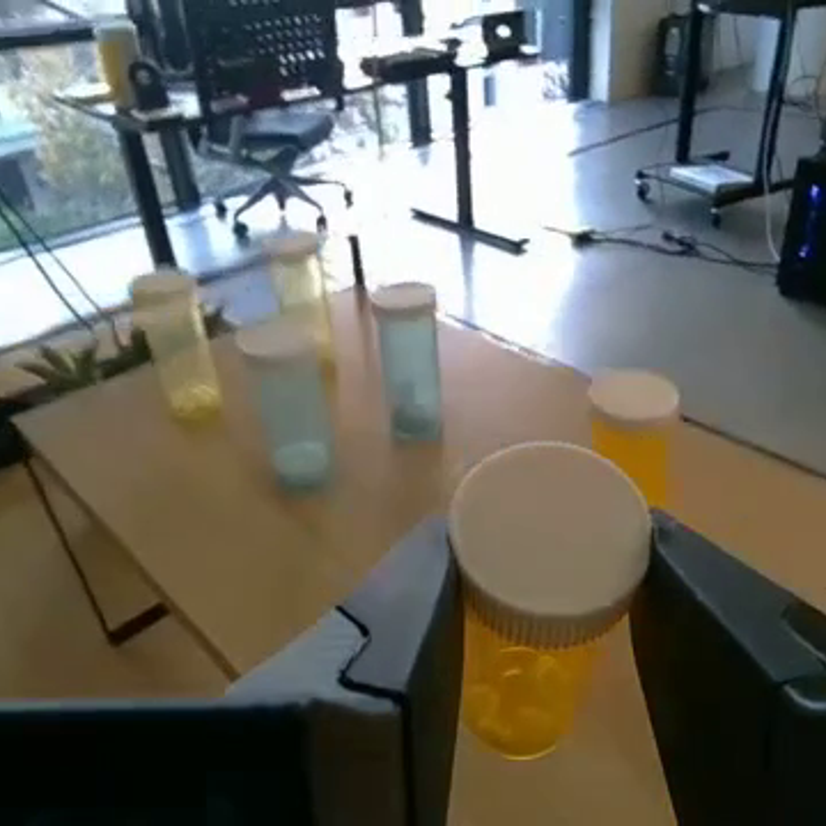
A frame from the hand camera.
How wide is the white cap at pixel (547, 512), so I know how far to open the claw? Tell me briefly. My estimate is 0.9 in.
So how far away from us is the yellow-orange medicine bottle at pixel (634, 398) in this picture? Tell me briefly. Maybe 8.4 in.
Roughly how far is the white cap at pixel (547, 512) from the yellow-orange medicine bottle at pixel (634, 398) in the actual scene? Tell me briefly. Just about 5.0 in.
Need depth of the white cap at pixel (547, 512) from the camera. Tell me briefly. Somewhere near 3.7 in.
